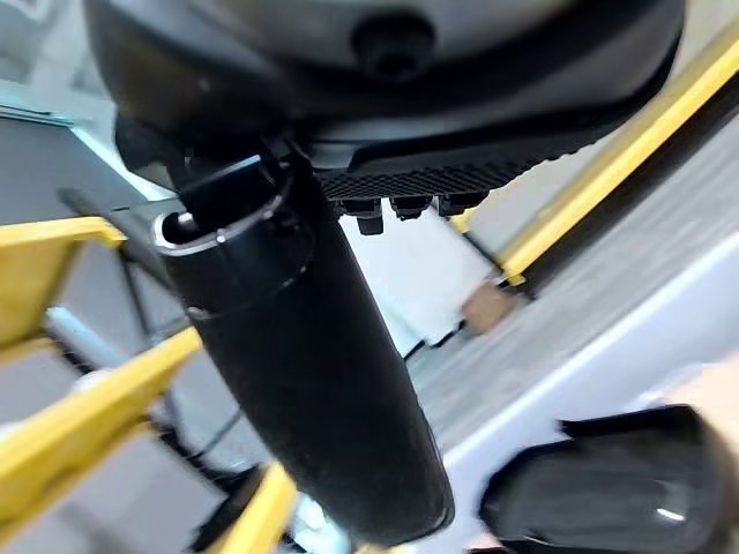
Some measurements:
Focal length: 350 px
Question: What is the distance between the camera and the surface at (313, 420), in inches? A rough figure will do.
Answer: 3

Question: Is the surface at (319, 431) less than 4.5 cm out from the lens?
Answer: no

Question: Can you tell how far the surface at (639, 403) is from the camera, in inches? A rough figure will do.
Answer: 16

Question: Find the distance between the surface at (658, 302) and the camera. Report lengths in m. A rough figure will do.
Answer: 0.39

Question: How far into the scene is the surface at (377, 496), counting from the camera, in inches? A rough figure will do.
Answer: 4

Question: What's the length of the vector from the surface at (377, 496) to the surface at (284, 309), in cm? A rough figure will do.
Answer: 6

